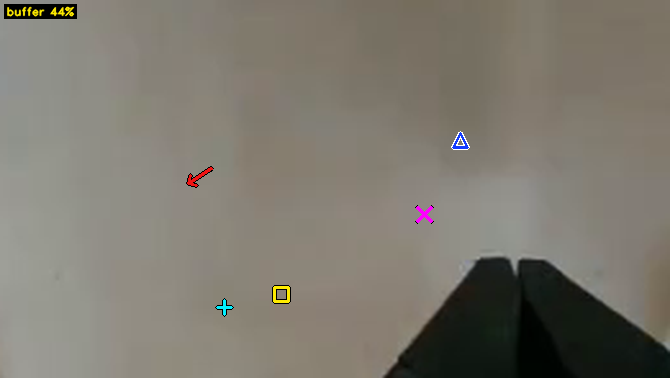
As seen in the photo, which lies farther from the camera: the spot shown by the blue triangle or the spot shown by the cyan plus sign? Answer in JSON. {"answer": "spot shown by the cyan plus sign"}
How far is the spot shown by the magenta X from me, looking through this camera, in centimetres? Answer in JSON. {"answer_cm": 12.7}
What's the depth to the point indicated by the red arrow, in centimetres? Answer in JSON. {"answer_cm": 13.0}
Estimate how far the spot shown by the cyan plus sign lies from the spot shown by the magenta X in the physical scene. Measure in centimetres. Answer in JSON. {"answer_cm": 3.7}
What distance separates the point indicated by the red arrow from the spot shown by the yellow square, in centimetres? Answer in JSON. {"answer_cm": 2.4}
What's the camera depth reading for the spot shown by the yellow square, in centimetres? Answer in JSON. {"answer_cm": 13.8}
